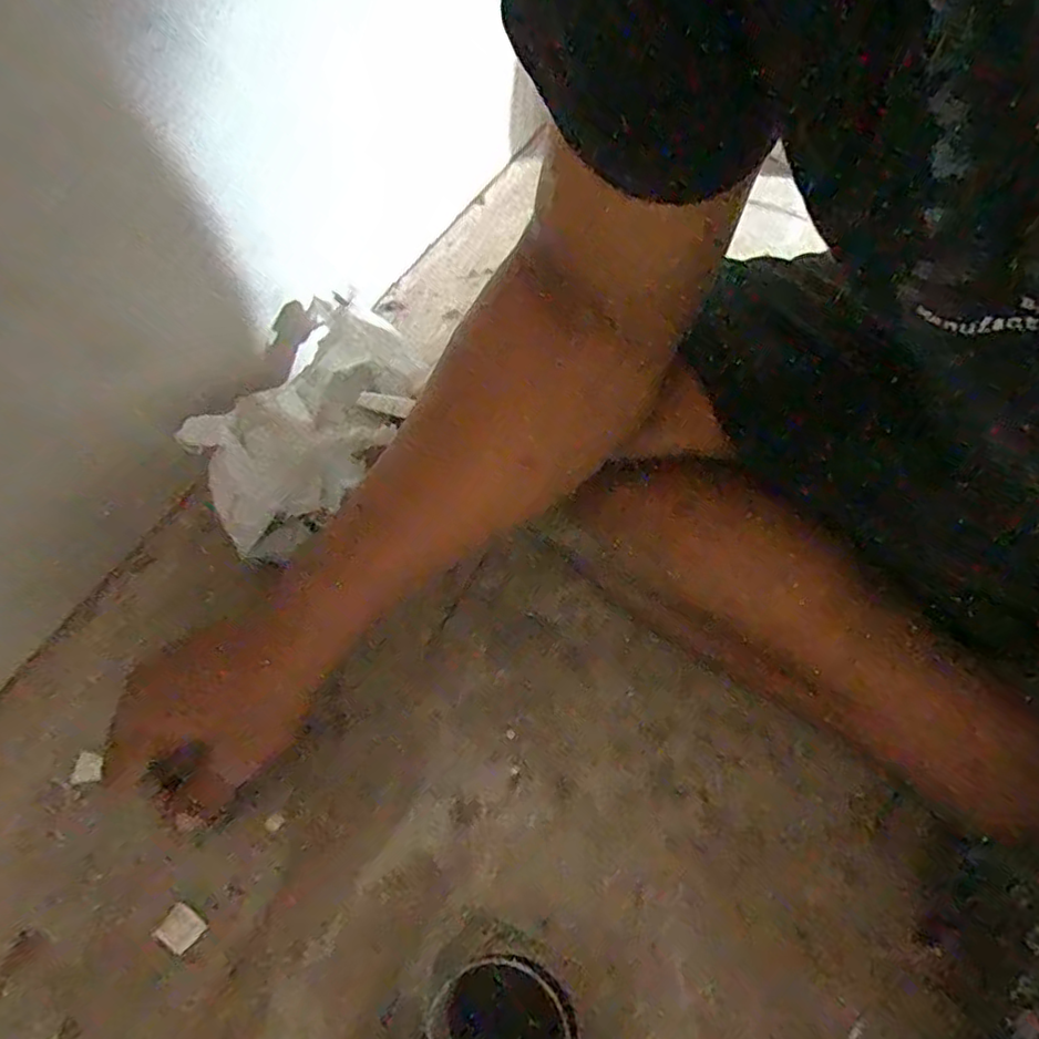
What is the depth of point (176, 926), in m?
0.382
